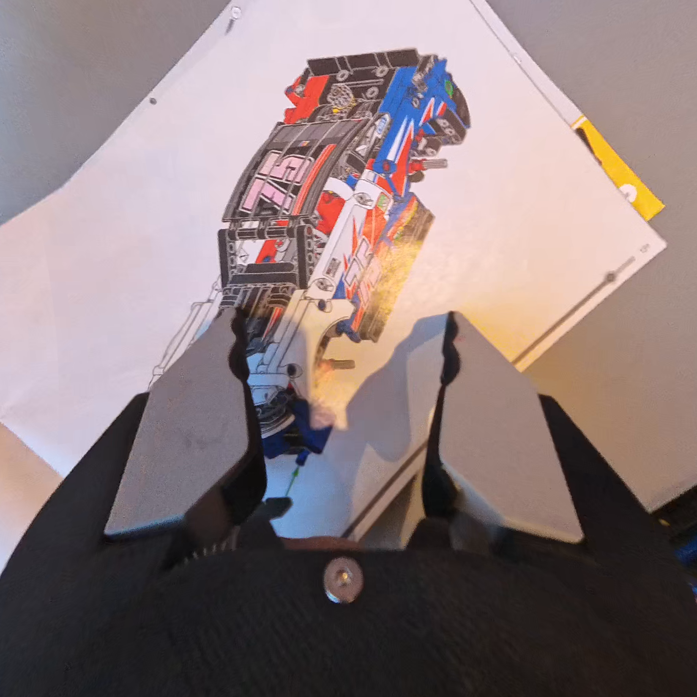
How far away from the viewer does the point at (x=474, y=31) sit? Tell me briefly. Roughly 14.2cm from the viewpoint.
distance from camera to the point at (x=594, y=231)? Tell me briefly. Estimated at 15.0cm.
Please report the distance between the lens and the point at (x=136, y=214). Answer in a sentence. It's about 13.9cm away.
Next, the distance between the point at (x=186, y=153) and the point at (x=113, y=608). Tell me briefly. Around 15.3cm, point to point.
